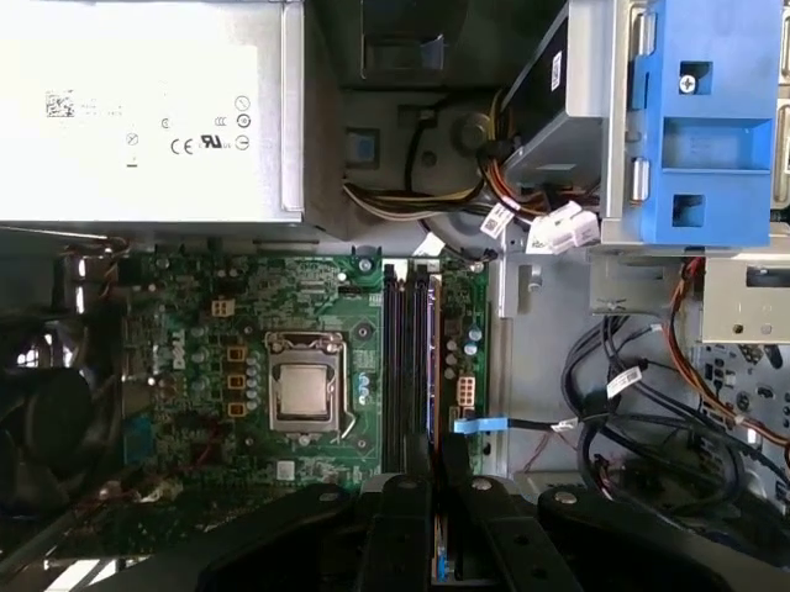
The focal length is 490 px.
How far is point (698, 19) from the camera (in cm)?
15.7
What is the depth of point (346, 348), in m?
0.319
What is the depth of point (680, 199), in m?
0.163
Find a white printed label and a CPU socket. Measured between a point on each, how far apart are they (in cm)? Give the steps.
White printed label: pixel (630, 376), depth ~ 29.5 cm
CPU socket: pixel (309, 400), depth ~ 31.8 cm
Gap in the image plane ~ 20.0 cm
Depth gap = 31.8 - 29.5 = 2.3 cm
Straight-line distance = sqrt(gap in the image plane**2 + depth gap**2) = sqrt(20.0**2 + 2.3**2) = 20.1 cm
